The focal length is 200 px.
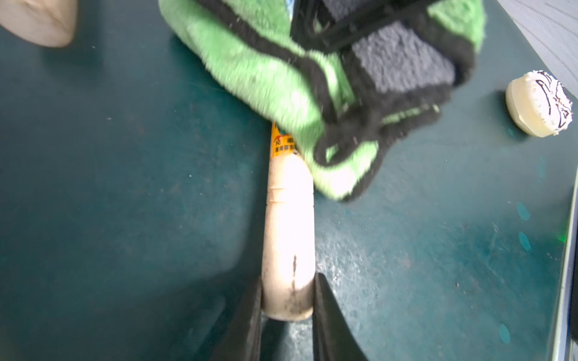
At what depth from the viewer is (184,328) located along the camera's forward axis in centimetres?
8.2

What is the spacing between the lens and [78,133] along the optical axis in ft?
0.281

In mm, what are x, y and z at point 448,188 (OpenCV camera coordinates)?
(130, 10, 161)

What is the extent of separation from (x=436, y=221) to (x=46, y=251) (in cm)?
21.1

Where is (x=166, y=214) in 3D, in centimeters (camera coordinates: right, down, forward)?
(-5.3, 1.6, 9.0)

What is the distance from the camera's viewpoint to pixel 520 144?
0.729ft

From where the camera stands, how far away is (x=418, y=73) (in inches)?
2.67

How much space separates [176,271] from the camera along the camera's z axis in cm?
8.6

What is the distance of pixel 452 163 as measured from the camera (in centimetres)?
17.1

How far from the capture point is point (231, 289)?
0.300 ft

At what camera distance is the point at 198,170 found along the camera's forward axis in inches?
3.92

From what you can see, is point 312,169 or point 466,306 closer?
point 312,169

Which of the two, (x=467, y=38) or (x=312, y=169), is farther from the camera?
(x=312, y=169)

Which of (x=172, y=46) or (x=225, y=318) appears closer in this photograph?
(x=225, y=318)

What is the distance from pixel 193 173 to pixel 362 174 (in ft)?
0.274

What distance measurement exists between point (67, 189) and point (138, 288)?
4.6cm

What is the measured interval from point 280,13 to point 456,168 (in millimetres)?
180
